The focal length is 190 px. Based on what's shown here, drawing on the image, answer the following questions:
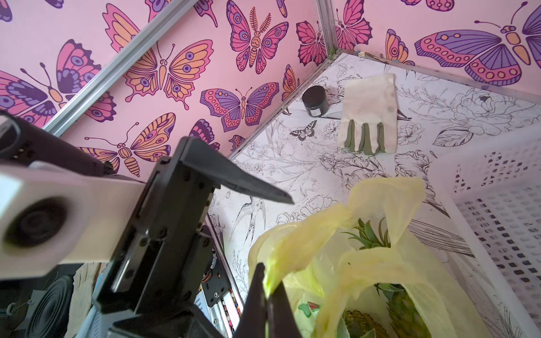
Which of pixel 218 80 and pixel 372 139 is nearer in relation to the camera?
pixel 372 139

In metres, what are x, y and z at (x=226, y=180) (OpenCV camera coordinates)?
(-0.027, 0.009, 0.130)

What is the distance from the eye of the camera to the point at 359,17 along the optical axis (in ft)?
1.917

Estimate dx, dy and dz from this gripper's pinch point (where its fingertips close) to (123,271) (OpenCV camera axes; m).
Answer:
(-0.092, 0.013, 0.026)

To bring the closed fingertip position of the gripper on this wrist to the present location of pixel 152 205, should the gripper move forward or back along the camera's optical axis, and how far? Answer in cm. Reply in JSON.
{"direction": "forward", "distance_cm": 3.1}

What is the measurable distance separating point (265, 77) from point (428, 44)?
0.459 meters

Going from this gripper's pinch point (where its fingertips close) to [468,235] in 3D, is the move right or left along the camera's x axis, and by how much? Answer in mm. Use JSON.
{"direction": "right", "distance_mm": 272}

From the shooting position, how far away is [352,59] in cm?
64.5

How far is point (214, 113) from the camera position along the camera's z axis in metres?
0.652

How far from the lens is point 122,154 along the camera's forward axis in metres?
0.572

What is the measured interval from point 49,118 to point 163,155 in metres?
0.263

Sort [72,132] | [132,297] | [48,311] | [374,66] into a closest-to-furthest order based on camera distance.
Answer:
1. [132,297]
2. [72,132]
3. [374,66]
4. [48,311]

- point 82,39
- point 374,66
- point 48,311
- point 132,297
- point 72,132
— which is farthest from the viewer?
point 48,311

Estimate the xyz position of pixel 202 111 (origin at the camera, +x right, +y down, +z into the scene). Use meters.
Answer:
(-0.209, -0.166, 0.625)

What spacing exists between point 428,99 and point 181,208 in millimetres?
595

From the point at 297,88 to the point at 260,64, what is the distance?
0.548ft

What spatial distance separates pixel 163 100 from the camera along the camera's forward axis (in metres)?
0.549

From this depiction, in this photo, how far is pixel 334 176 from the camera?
485 millimetres

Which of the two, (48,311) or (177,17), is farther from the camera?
(48,311)

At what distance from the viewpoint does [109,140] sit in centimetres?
53.3

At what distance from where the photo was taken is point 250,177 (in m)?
0.124

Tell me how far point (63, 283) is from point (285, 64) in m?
1.641

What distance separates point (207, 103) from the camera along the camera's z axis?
620mm

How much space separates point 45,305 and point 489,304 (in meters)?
1.871

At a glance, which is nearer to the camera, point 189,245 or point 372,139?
point 189,245

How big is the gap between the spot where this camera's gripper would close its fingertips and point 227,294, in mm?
462

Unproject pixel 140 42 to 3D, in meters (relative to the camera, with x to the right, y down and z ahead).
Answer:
(-0.290, -0.266, 0.440)
